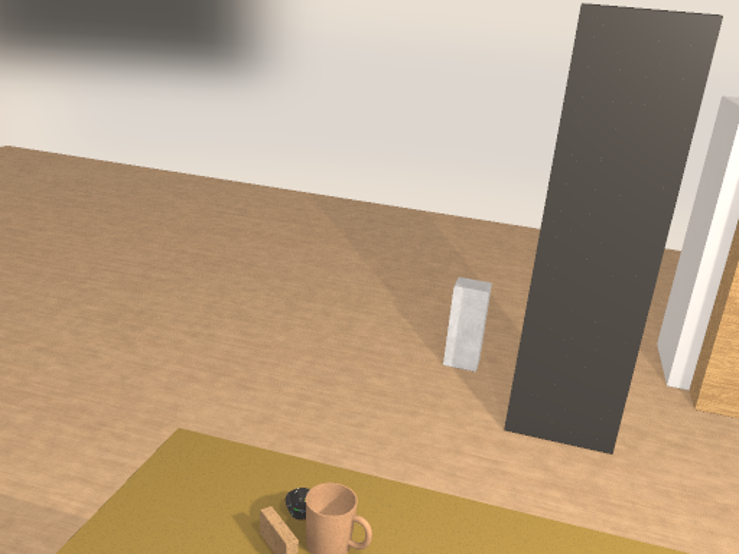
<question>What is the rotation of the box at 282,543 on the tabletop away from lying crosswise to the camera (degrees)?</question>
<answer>55</answer>
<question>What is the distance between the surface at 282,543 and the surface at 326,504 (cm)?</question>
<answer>10</answer>
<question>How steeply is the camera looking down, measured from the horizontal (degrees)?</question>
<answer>22</answer>
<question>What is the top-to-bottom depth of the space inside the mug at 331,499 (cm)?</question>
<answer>8</answer>
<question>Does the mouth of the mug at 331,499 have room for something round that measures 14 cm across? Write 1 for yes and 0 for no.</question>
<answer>0</answer>
